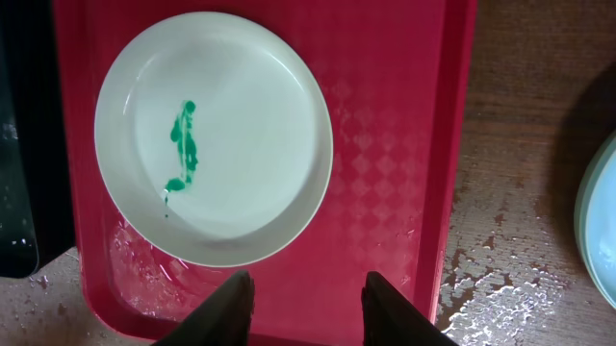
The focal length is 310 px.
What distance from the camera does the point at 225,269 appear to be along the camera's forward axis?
26.7 centimetres

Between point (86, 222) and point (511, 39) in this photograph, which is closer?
point (511, 39)

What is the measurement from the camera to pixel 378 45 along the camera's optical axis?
0.218m

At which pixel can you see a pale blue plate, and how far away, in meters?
(601,226), 0.209 meters

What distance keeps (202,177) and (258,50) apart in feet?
0.358

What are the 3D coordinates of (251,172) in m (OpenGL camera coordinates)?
(-0.042, 0.000, -0.247)

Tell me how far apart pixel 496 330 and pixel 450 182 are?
127mm

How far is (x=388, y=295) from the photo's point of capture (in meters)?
0.076

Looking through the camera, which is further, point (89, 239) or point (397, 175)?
point (89, 239)

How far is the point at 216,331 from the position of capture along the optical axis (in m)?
0.063

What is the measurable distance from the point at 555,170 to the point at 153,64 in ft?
1.005

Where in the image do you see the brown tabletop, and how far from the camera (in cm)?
[521, 144], 21.5 cm

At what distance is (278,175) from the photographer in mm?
244

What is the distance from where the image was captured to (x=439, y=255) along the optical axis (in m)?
0.225

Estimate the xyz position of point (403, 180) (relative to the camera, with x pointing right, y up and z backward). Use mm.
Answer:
(73, -6, -231)

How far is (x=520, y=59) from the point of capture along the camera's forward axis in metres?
0.207

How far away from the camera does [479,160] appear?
222 millimetres

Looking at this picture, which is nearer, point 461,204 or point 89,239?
point 461,204

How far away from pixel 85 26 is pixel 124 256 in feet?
0.647
